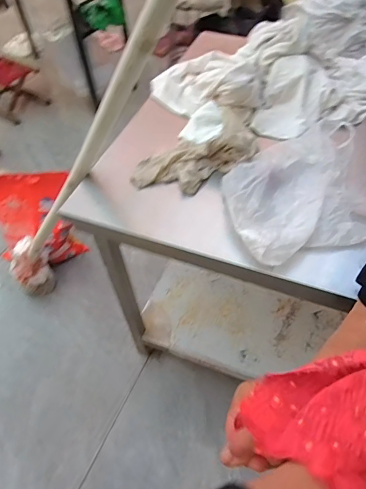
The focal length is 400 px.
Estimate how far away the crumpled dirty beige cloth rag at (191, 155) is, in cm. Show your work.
Endpoints: (137, 188), (246, 114)
Physical size ≈ 28.0 cm
Size in the image = √((246 − 137)² + (188 − 114)²) = 132 px
Depth = focal length × physical size ÷ size in the image = 400 × 28.0 ÷ 132 = 84.8 cm
